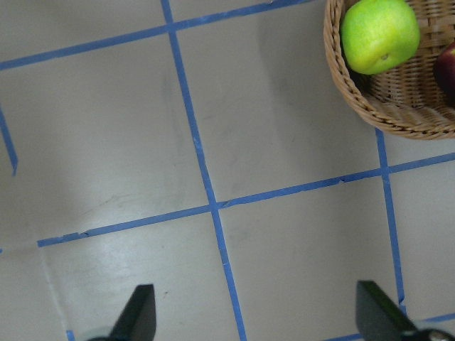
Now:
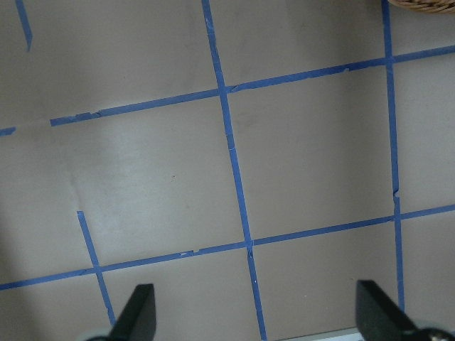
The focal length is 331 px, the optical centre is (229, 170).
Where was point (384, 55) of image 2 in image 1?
[380, 166]
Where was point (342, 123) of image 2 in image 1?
[339, 234]
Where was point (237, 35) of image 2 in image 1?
[227, 152]
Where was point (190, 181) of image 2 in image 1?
[183, 297]
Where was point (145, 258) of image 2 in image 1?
out of view
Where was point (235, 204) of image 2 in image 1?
[231, 319]
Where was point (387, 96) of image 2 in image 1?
[385, 206]
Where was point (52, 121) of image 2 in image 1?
[39, 242]
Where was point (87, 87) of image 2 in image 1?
[74, 208]
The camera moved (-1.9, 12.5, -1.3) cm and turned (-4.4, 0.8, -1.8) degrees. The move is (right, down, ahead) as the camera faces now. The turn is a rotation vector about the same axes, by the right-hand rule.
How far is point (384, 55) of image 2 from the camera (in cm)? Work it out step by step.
In image 1: (380, 166)
Lens distortion: small
Without the rotation = (380, 166) rotated by (4.4, -0.8, 1.8) degrees = (375, 145)
Shift in y = 145 - 55 = 90 px
Pixels from centre = 145 - 170 = -25 px
Depth = (focal length * move down - pixels from centre * move ahead) / shift = (331 * 12.5 - (-25) * (-1.3)) / 90 = (4137.5 - 32.5) / 90 = 4105 / 90 = 45.6 cm
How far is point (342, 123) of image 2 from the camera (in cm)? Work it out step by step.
In image 1: (339, 234)
Lens distortion: small
Without the rotation = (339, 234) rotated by (4.4, -0.8, 1.8) degrees = (331, 211)
Shift in y = 211 - 123 = 88 px
Pixels from centre = 211 - 170 = 41 px
Depth = (focal length * move down - pixels from centre * move ahead) / shift = (331 * 12.5 - 41 * (-1.3)) / 88 = (4137.5 - (-53.3)) / 88 = 4190.8 / 88 = 47.6 cm
